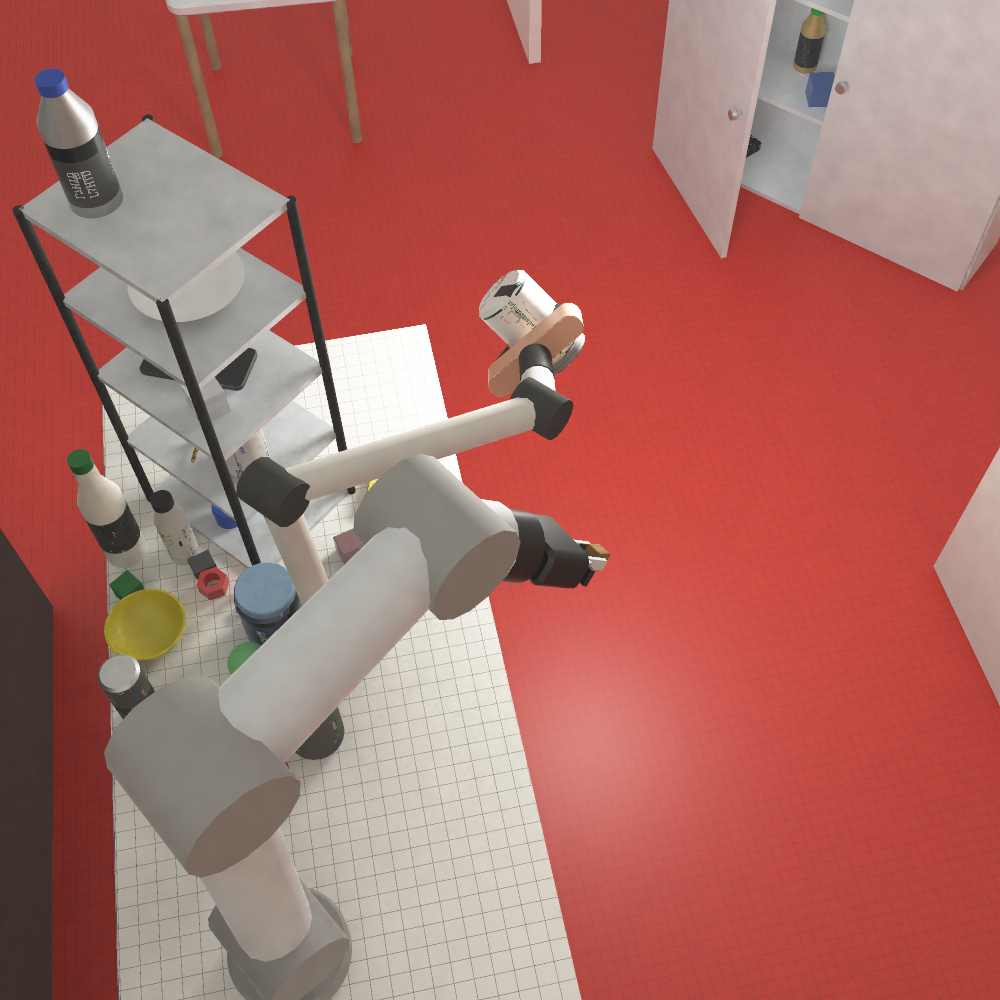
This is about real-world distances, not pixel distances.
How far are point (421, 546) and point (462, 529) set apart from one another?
4.1cm

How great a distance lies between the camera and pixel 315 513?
1.778 metres

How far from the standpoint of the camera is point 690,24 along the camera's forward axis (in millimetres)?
2797

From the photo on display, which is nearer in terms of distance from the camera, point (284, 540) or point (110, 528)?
point (284, 540)

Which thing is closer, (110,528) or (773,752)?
(110,528)

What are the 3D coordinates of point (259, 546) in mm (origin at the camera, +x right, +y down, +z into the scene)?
(-351, 68, 1748)

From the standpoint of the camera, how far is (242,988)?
54.47 inches

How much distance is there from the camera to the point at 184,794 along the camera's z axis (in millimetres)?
924

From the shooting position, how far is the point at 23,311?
9.668 ft

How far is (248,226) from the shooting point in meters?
1.310

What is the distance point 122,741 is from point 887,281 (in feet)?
8.124

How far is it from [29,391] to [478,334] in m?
1.062

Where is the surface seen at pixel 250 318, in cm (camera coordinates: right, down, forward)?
(-29.7, -21.6, 142.6)

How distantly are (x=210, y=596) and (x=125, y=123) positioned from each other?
2.116 meters

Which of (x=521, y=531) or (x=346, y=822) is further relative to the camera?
(x=346, y=822)

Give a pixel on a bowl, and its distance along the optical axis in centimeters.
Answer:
[145,624], 168.5 centimeters

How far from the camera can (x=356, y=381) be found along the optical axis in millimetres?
1930

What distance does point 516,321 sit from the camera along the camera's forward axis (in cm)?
156.3

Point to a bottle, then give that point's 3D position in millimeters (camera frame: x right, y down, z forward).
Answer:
(107, 513), at (-534, 18, 1630)
